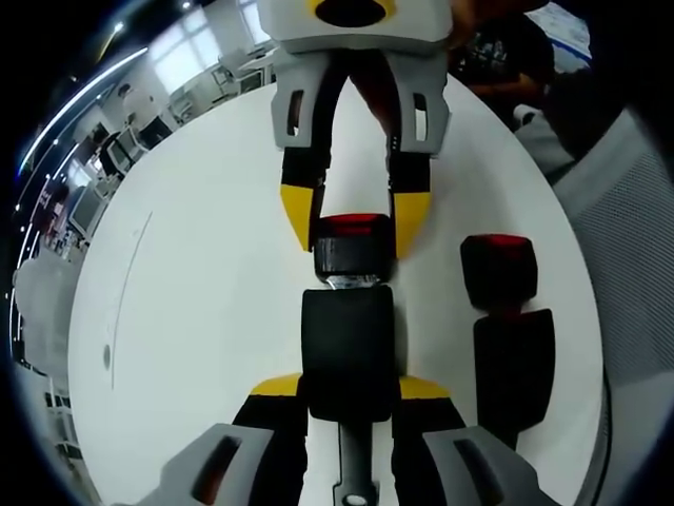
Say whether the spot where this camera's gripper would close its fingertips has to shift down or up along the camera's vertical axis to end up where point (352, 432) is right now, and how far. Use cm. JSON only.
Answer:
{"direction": "down", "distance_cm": 3.4}

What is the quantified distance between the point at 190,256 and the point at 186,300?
4.8 cm

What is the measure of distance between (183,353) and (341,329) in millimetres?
153

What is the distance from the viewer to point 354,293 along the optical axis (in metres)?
0.116

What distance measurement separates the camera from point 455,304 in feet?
0.439

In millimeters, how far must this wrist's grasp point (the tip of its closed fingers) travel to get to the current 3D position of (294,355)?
43

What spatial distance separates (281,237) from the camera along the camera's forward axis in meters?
0.176

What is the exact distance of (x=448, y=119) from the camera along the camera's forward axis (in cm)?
8.8

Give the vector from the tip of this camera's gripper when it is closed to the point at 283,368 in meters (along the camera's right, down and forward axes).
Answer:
(-0.045, 0.009, 0.019)

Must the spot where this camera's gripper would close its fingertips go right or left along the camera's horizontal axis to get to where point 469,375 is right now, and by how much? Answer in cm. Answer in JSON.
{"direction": "right", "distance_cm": 7.5}

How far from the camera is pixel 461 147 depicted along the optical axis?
7.59 inches

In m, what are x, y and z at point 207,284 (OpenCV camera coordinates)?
(-0.123, 0.015, 0.171)

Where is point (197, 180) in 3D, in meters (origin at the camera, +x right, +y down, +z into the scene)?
(-0.209, -0.121, 0.245)

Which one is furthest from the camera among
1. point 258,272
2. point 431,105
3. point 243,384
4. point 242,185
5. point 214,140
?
point 214,140

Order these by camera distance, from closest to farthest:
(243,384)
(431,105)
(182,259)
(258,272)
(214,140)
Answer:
1. (431,105)
2. (243,384)
3. (258,272)
4. (182,259)
5. (214,140)

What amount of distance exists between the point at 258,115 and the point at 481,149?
0.349 metres

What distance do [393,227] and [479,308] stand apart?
3.03 inches

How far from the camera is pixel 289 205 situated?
129 millimetres

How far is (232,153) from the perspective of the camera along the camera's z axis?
254 millimetres

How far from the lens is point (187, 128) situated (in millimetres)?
396

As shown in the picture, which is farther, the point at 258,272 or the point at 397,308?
the point at 258,272

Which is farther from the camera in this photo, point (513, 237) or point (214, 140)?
point (214, 140)

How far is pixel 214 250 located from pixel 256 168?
0.108 m

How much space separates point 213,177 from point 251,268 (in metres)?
0.168

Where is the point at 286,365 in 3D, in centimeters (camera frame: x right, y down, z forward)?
(-3.9, 6.5, 13.5)

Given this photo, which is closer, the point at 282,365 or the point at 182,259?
the point at 282,365

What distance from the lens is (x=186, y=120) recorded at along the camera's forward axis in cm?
250.1
